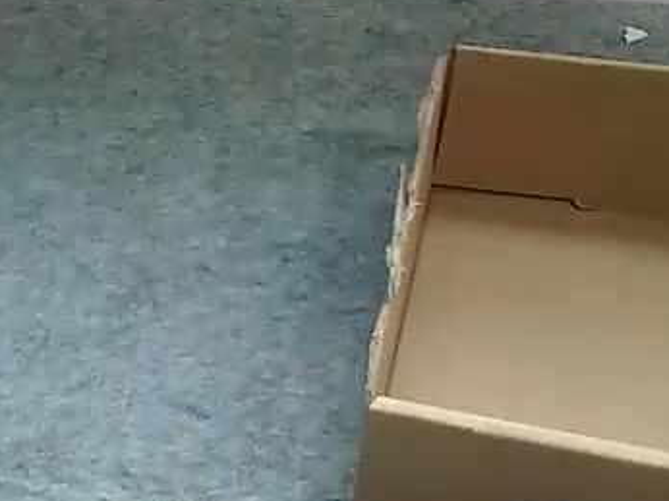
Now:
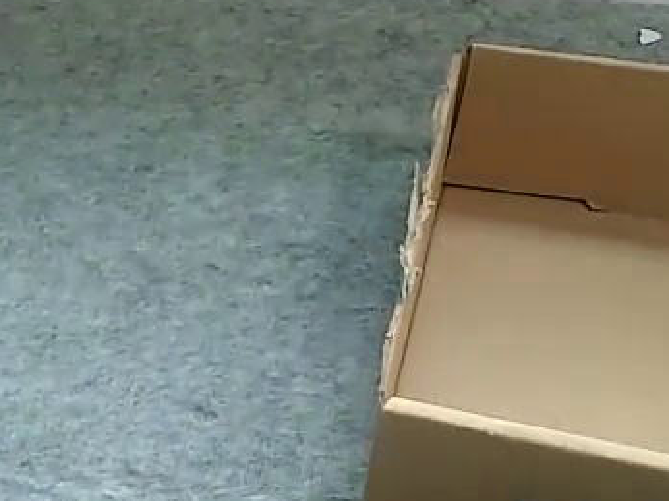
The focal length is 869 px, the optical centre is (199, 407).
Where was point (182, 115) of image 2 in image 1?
[172, 116]
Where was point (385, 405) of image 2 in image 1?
[372, 404]
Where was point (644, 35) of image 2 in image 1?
[630, 34]
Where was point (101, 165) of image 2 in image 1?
[92, 166]
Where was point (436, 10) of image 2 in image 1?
[423, 9]
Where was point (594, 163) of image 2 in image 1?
[581, 163]
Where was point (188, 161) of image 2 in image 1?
[179, 162]
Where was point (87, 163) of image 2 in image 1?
[79, 165]
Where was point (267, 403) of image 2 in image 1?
[259, 404]
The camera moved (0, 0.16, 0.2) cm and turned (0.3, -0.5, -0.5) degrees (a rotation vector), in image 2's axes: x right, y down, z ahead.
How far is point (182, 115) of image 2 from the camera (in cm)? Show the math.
Same point in image 1: (172, 116)
Lens distortion: small
With the camera's turn undone = (172, 116) rotated by (-0.3, 0.5, 0.5) degrees = (182, 121)
Parallax in y = 121 - 115 = 6 px, too small to triangulate
Depth by eye ≈ 35.1 cm
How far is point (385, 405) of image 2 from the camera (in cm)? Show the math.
Same point in image 1: (372, 404)
Lens distortion: small
With the camera's turn undone = (372, 404) rotated by (-0.3, 0.5, 0.5) degrees = (380, 410)
Parallax in x = 380 - 385 = -5 px, too small to triangulate
Depth by eye ≈ 18.4 cm
